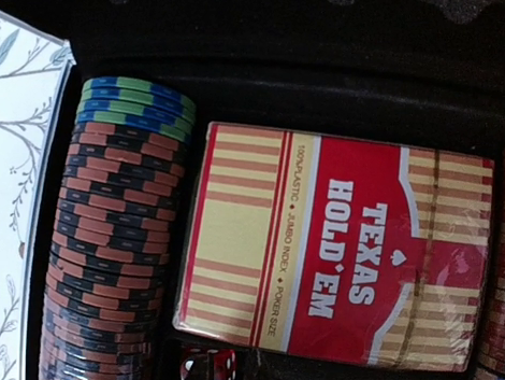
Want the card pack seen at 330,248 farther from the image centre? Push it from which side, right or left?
left
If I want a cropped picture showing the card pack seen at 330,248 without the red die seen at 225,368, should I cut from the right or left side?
left
